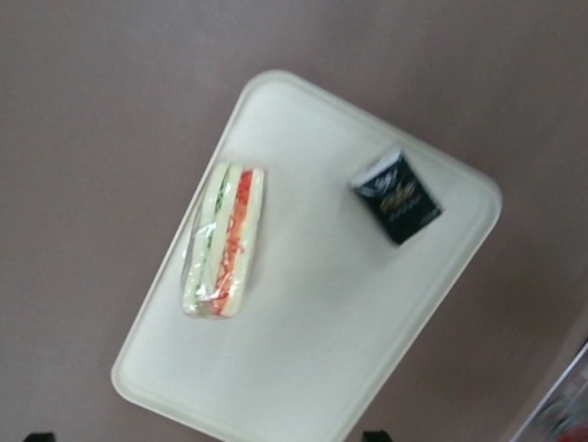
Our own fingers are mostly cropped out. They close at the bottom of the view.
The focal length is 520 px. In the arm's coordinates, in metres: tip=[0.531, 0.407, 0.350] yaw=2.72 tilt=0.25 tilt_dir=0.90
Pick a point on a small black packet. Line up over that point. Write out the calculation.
Small black packet: at (398, 195)
Where the gripper would land: (258, 185)
Error right in the image ≈ 0.123 m
Error up in the image ≈ -0.008 m
Image right, in the arm's axes = (cos(yaw), sin(yaw)) = (cos(2.72), sin(2.72)) = (-0.912, 0.409)
Image up, in the arm's axes = (-sin(yaw), cos(yaw)) = (-0.409, -0.912)
Move = error right · image right + error up · image up = 0.123 · (-0.912, 0.409) + (-0.008) · (-0.409, -0.912) = (-0.109, 0.058) m
Goal = tip + move = (0.531, 0.407) + (-0.109, 0.058) = (0.422, 0.465) m
Distance to move = √((-0.109)² + 0.058²) = 0.123 m
Lined up before moving (within 0.02 m)? 0.123 ≥ 0.02, so no
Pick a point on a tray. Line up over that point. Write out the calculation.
Tray: at (334, 340)
Where the gripper would land: (258, 185)
Error right in the image ≈ 0.077 m
Error up in the image ≈ -0.169 m
Image right, in the arm's axes = (cos(yaw), sin(yaw)) = (cos(2.72), sin(2.72)) = (-0.912, 0.409)
Image up, in the arm's axes = (-sin(yaw), cos(yaw)) = (-0.409, -0.912)
Move = error right · image right + error up · image up = 0.077 · (-0.912, 0.409) + (-0.169) · (-0.409, -0.912) = (-0.001, 0.186) m
Goal = tip + move = (0.531, 0.407) + (-0.001, 0.186) = (0.530, 0.593) m
Distance to move = √((-0.001)² + 0.186²) = 0.186 m
Lined up before moving (within 0.02 m)? 0.186 ≥ 0.02, so no
